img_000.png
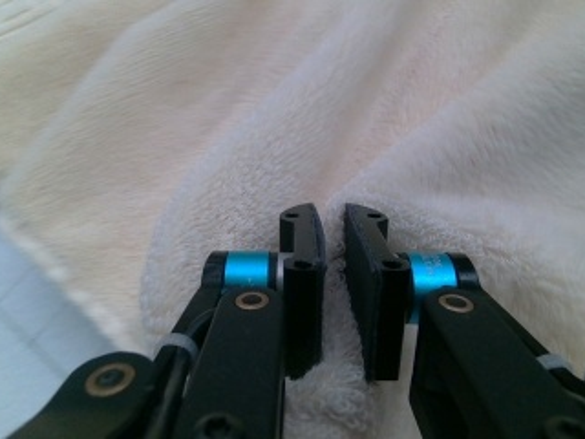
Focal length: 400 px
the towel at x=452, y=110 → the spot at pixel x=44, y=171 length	173 mm.
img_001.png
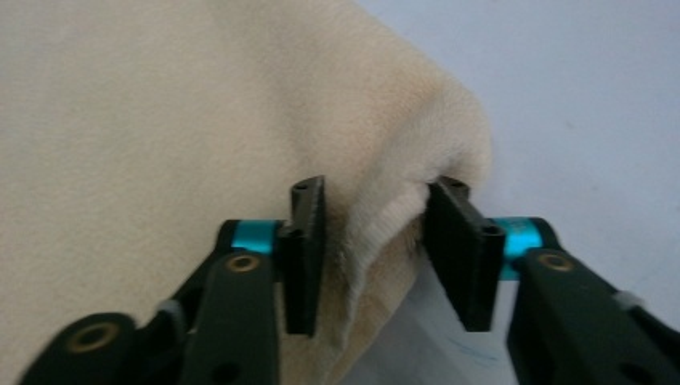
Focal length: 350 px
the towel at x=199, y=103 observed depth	121 mm.
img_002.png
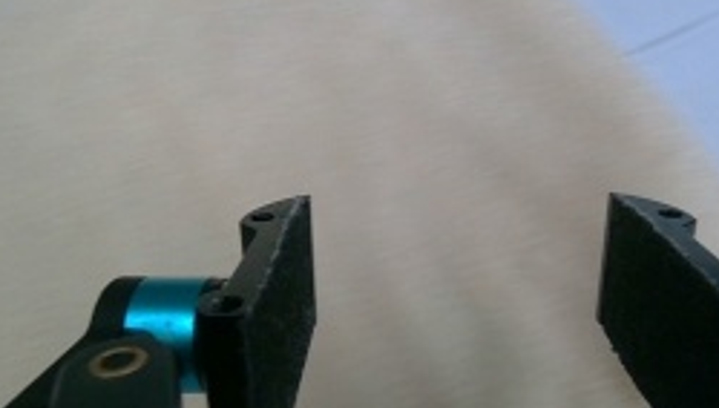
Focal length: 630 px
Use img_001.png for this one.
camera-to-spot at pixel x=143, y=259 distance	114 mm.
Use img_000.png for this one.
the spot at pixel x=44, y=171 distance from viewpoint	165 mm.
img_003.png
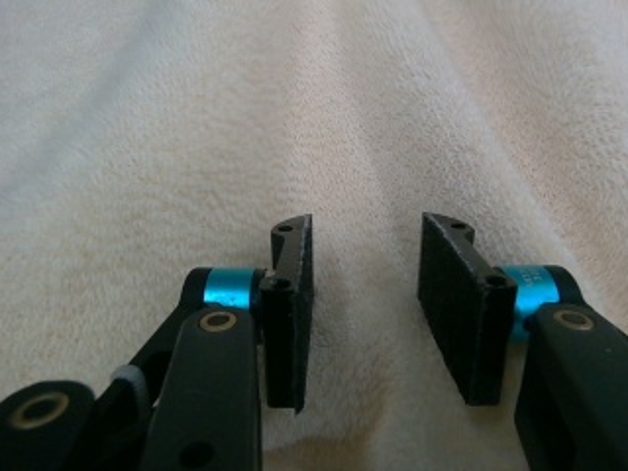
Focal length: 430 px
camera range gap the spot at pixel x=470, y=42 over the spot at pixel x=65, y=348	38 mm.
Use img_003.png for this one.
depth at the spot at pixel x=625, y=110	140 mm.
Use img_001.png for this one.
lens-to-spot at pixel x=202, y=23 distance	140 mm.
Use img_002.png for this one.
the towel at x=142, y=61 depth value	202 mm.
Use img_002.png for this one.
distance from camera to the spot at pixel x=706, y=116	185 mm.
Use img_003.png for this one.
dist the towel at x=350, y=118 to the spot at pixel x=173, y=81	72 mm.
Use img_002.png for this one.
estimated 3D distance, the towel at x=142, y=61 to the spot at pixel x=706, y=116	176 mm.
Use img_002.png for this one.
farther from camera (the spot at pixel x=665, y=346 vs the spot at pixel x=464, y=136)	The spot at pixel x=464, y=136.
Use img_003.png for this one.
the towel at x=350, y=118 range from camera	159 mm.
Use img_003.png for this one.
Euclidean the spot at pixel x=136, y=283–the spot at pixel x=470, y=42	152 mm.
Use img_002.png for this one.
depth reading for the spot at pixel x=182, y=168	181 mm.
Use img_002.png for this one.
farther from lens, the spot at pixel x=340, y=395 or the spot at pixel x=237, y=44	The spot at pixel x=237, y=44.
